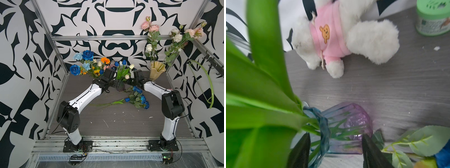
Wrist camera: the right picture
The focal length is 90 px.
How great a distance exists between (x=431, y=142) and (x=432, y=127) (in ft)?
0.055

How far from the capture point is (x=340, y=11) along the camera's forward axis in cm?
20.4

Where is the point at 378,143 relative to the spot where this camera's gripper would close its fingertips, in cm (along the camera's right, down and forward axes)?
(7.7, 5.9, 9.0)

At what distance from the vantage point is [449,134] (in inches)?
4.17

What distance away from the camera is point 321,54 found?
27.8 cm

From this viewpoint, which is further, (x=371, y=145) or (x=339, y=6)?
(x=339, y=6)

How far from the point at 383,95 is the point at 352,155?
0.144 metres

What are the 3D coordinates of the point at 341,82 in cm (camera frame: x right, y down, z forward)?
(1.0, -0.4, 27.9)

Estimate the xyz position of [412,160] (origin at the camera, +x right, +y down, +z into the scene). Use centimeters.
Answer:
(11.6, 11.1, 14.3)

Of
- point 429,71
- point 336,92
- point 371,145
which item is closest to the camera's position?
point 371,145

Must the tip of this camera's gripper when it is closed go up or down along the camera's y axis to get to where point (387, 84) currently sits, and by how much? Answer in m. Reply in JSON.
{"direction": "up", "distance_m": 0.050}

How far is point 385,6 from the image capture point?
239 mm

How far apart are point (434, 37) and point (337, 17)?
0.648ft

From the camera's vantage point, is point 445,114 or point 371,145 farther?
point 445,114

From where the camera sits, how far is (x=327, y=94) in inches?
11.78

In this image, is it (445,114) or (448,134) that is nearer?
(448,134)

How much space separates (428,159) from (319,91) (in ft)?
0.927

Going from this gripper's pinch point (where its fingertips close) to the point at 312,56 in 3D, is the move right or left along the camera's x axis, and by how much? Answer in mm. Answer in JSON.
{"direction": "left", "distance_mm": 81}

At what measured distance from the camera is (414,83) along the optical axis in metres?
0.177

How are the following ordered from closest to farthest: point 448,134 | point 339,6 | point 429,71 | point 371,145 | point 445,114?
point 371,145 → point 448,134 → point 445,114 → point 429,71 → point 339,6

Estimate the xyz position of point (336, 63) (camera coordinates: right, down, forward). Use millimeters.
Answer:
(-5, -53, 256)

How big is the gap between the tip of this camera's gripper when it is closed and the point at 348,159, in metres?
0.164

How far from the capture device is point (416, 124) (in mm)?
161

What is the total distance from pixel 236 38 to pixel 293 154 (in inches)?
27.13

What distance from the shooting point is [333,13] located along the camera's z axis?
21.5 centimetres

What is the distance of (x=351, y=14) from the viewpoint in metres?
0.198

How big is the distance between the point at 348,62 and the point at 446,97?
212mm
